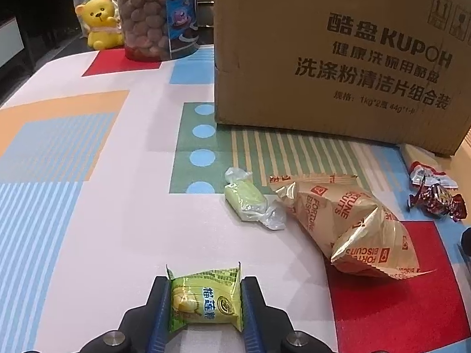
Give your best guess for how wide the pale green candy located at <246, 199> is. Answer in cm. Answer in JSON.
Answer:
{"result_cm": 1.8}
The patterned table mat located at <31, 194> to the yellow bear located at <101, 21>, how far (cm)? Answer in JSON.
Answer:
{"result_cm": 29.0}
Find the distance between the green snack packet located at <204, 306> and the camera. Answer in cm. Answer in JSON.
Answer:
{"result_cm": 11.0}
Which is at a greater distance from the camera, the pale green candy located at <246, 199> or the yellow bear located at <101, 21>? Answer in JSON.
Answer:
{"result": "yellow bear"}
